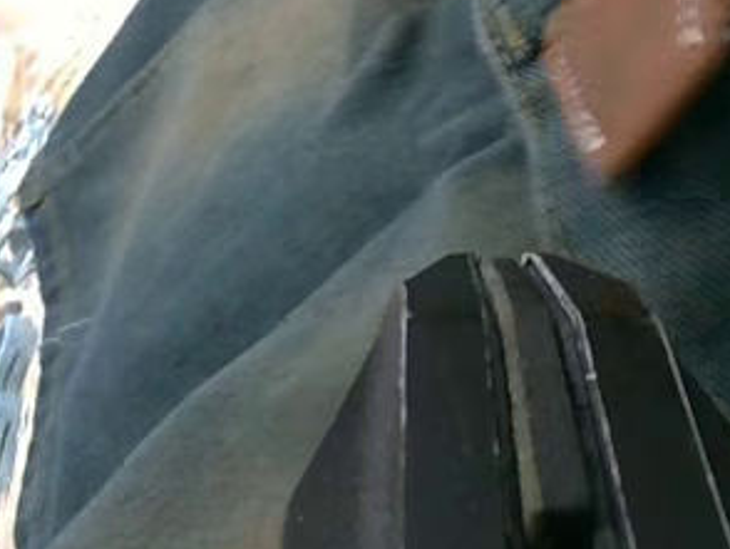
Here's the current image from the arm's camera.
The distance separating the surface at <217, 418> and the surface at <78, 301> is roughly 125 mm.
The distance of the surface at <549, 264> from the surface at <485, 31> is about 64 mm.
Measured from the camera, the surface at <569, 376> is 71 mm away.
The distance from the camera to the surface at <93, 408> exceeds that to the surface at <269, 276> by 38 mm.
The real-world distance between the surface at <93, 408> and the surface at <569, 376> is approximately 180 mm.
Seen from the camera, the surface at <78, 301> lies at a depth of 283 mm.
